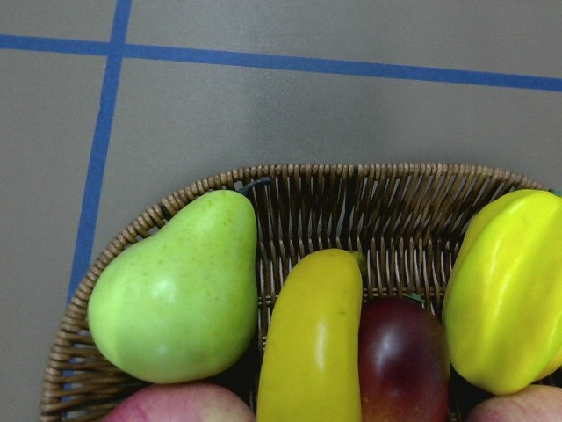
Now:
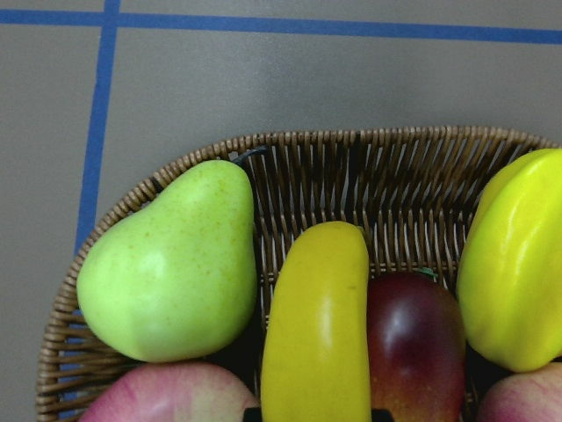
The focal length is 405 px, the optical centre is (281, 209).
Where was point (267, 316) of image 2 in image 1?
[264, 338]
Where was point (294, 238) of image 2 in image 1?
[292, 264]
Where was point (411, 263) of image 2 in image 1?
[401, 288]
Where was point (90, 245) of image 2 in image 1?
[99, 268]
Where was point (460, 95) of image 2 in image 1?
[448, 132]
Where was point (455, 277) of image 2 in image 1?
[441, 303]
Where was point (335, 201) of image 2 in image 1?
[332, 229]
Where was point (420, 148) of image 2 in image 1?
[412, 182]
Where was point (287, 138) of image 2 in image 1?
[290, 170]
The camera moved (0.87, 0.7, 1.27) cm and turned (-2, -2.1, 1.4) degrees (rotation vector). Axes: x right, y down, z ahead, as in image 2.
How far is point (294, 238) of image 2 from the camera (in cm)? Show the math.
Match in image 1: (292, 264)
Lens distortion: small
With the camera's turn undone = (292, 264) rotated by (2, 2.1, -1.4) degrees = (308, 249)
Disparity in x = 308 - 294 = 14 px
Pixels from centre = 308 - 281 = 27 px
Depth = (focal length · move right - pixels from centre · move ahead) / disparity = (405 · 0.87 - 27 · 1.27) / 14 = (352.35 - 34.29) / 14 = 318.06 / 14 = 22.7 cm
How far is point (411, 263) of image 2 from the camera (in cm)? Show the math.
Match in image 1: (401, 288)
Lens distortion: small
With the camera's turn undone = (401, 288) rotated by (2, 2.1, -1.4) degrees = (418, 271)
Disparity in y = 271 - 263 = 8 px, too small to triangulate
Estimated depth ≈ 22.9 cm
